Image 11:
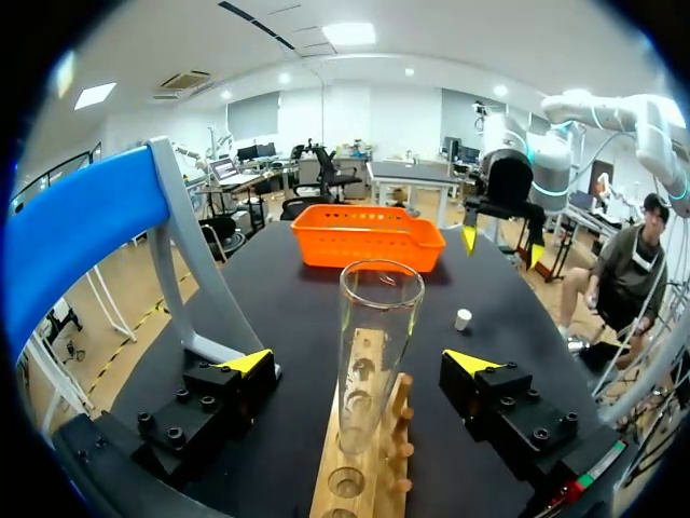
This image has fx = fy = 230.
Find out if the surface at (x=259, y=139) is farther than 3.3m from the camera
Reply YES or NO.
YES
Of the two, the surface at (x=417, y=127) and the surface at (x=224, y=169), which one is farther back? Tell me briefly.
Looks like the surface at (x=417, y=127).
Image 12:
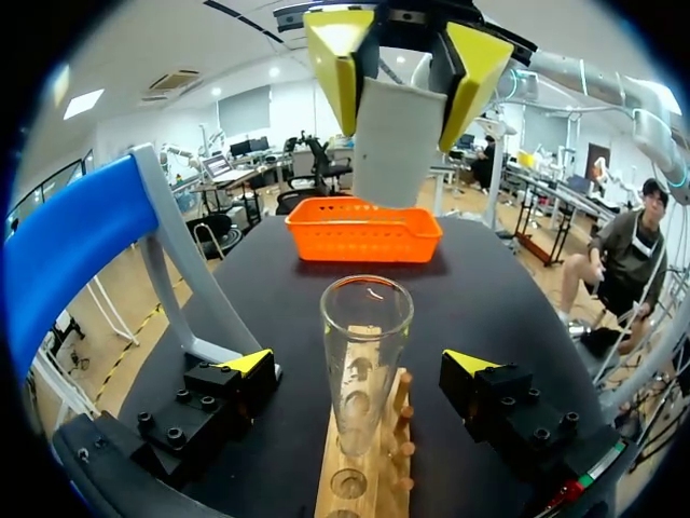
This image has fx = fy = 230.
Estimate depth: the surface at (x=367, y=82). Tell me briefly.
0.07m from the camera.
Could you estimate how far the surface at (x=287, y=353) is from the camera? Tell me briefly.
It's 0.27m away.
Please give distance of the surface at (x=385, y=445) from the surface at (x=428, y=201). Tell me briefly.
~3.36m
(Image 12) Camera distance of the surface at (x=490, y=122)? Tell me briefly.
It's about 1.56m away.
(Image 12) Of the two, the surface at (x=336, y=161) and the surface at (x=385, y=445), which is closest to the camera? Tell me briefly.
That's the surface at (x=385, y=445).
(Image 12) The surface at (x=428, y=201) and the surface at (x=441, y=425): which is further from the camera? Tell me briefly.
That's the surface at (x=428, y=201).
